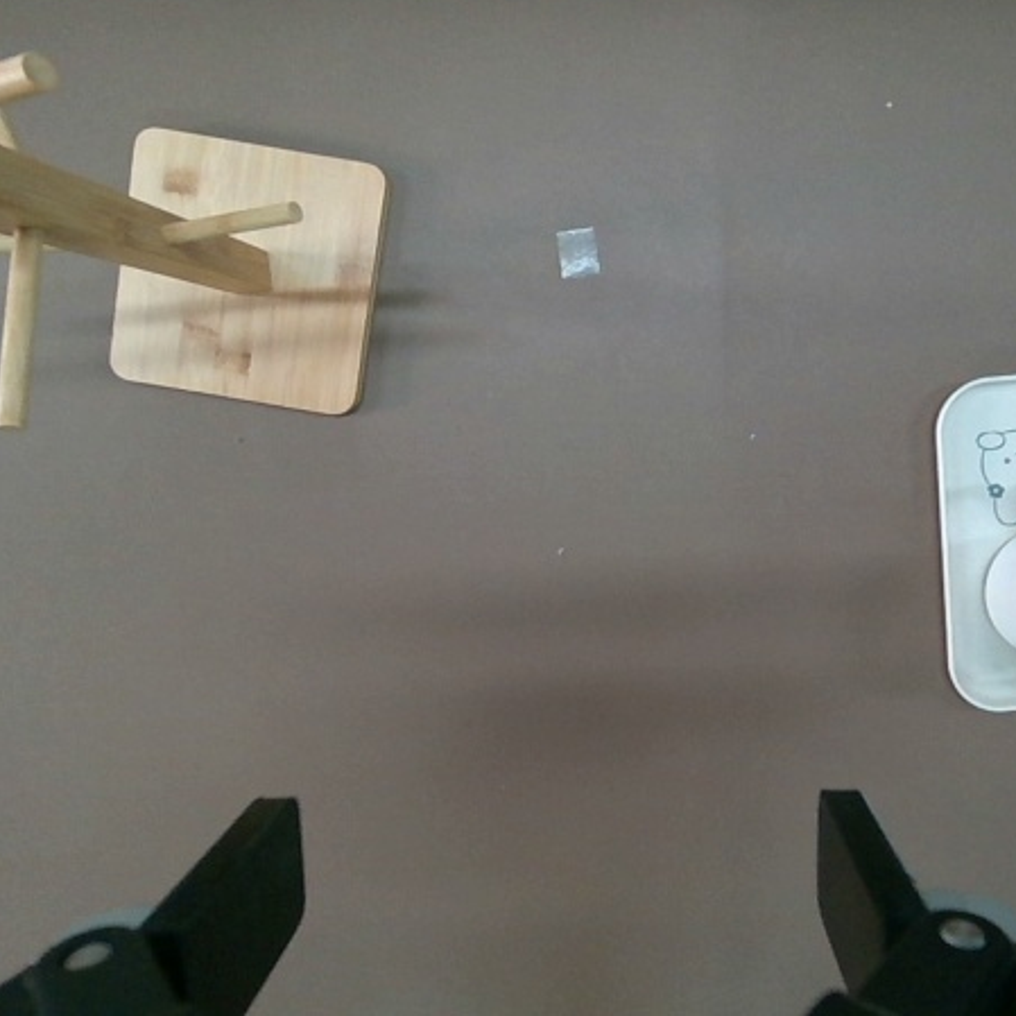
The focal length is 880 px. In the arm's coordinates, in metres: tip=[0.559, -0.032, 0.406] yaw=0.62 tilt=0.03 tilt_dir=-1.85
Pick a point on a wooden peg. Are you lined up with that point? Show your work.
Wooden peg: pixel (3, 82)
Spot straight below the gripper: (621, 510)
Gap right in the picture ≈ -0.157 m
Gap up in the picture ≈ 0.165 m
Picture right, in the arm's axes = (cos(yaw), sin(yaw)) = (cos(0.62), sin(0.62)) = (0.814, 0.581)
Picture up, in the arm's axes = (-sin(yaw), cos(yaw)) = (-0.581, 0.814)
Move = gap right · picture right + gap up · picture up = -0.157 · (0.814, 0.581) + 0.165 · (-0.581, 0.814) = (-0.224, 0.043) m
Target = tip + move = (0.559, -0.032) + (-0.224, 0.043) = (0.335, 0.011) m
Length of the move = √((-0.224)² + 0.043²) = 0.228 m
Lined up (within 0.02 m)? 0.228 ≥ 0.02, so no
